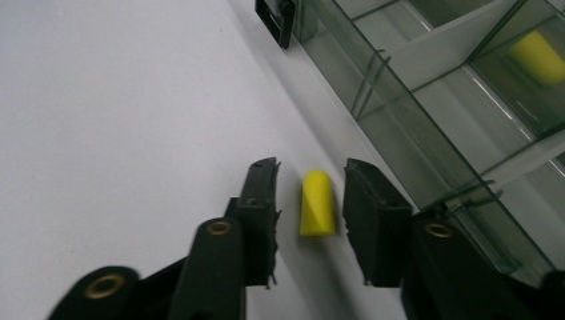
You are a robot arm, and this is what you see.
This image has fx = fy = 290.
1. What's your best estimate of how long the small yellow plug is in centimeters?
2.5
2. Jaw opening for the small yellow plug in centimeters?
1.3
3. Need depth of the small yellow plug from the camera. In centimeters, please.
10.5
